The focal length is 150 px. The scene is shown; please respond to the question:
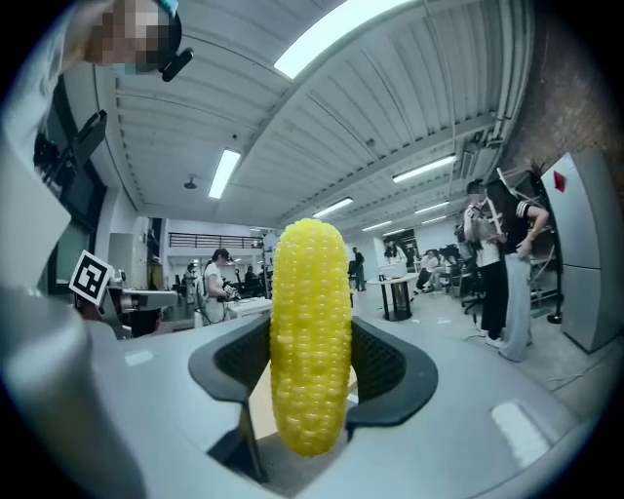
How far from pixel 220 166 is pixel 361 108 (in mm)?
1847

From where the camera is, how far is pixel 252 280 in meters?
4.600

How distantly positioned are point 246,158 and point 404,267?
317.4 cm

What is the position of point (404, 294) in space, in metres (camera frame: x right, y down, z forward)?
(1.676, 1.007, 2.290)

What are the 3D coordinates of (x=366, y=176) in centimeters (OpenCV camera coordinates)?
(102.7, -116.2, 252.5)

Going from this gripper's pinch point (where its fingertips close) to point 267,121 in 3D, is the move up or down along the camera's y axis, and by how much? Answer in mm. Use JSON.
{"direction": "up", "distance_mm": 1352}

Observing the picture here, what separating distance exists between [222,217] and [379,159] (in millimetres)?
3802

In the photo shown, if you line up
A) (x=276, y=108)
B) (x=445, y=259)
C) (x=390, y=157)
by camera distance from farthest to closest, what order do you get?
(x=445, y=259) → (x=390, y=157) → (x=276, y=108)

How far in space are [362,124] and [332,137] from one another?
44.2cm

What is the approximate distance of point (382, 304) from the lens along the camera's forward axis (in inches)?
121.98

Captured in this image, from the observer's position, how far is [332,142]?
1.908 m

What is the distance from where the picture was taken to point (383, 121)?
1.527 metres

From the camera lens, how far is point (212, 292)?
1566mm

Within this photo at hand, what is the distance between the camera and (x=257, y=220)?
13.613ft

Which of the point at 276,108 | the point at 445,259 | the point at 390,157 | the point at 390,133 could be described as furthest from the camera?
the point at 445,259

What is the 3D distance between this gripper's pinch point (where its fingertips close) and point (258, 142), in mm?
1951

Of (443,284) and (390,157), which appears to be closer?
(390,157)

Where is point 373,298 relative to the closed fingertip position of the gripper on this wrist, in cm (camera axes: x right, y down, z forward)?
(174.7, 160.3, 360.7)

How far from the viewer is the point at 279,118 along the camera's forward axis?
124.3 cm

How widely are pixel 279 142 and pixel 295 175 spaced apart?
83.4 centimetres

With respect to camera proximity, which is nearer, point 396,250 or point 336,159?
point 336,159

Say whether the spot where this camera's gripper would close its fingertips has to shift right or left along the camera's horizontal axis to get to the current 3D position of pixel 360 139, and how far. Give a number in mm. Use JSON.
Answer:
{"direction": "right", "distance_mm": 735}

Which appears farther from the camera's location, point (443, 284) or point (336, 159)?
point (443, 284)

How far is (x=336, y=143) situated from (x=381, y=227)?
3.801 meters

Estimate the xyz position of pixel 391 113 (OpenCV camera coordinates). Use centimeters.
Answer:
(103.3, -161.6, 139.5)

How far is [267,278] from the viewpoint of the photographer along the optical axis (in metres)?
3.961

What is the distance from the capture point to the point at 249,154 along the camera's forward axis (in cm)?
166.3
